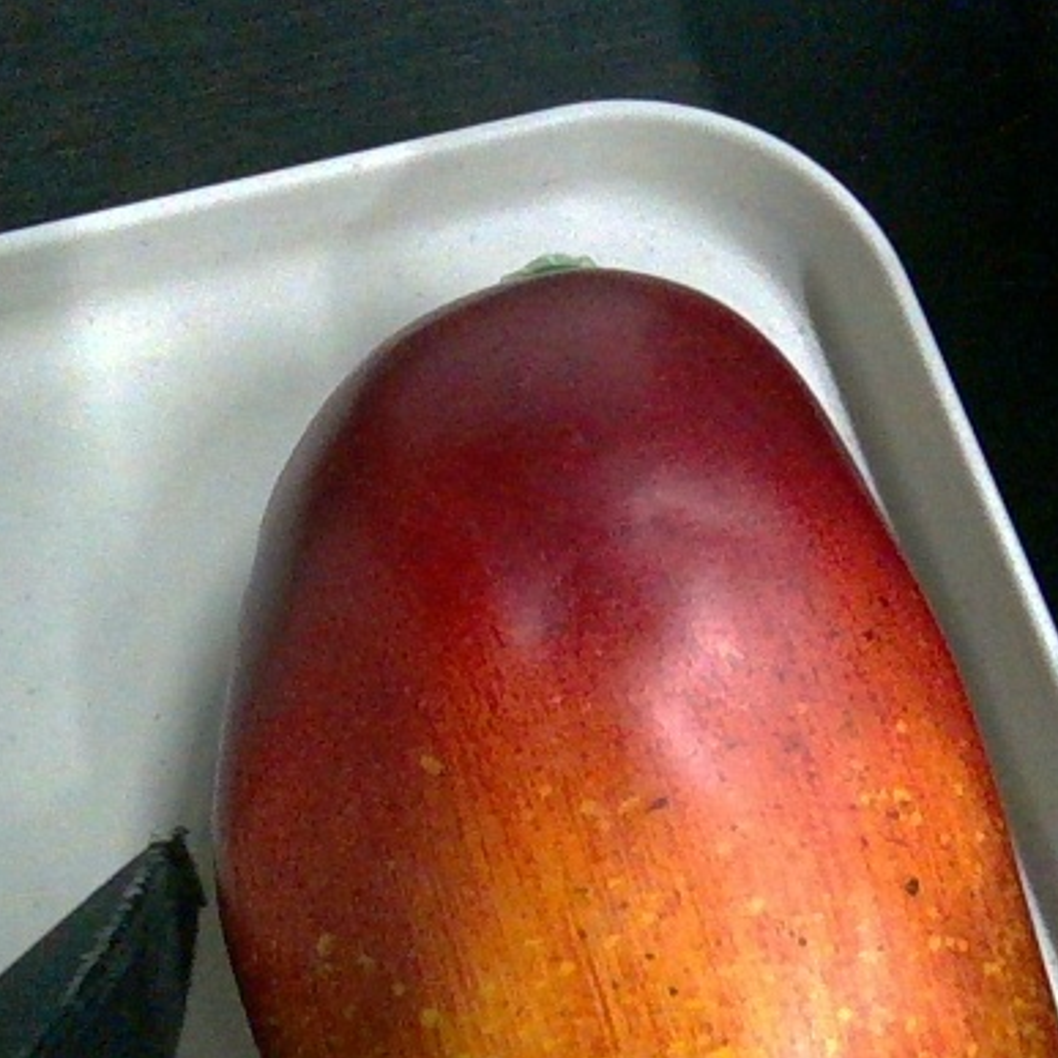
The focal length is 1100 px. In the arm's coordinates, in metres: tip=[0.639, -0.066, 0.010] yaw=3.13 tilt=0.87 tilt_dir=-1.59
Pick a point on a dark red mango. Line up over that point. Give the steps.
Dark red mango: pixel (641, 829)
Going straight down, the gripper lands at: (624, 847)
Error right in the image: about -0.001 m
Error up in the image: about -0.002 m
Image right, in the arm's axes = (cos(yaw), sin(yaw)) = (cos(3.13), sin(3.13)) = (-1.000, 0.012)
Image up, in the arm's axes = (-sin(yaw), cos(yaw)) = (-0.012, -1.000)
Move = error right * image right + error up * image up = -0.001 * (-1.000, 0.012) + (-0.002) * (-0.012, -1.000) = (0.001, 0.002) m
Target = tip + move = (0.639, -0.066) + (0.001, 0.002) = (0.640, -0.064) m
Length of the move = sqrt(0.001^2 + 0.002^2) = 0.002 m
Lined up to begin with (within 0.02 m)? 0.002 < 0.02, so yes
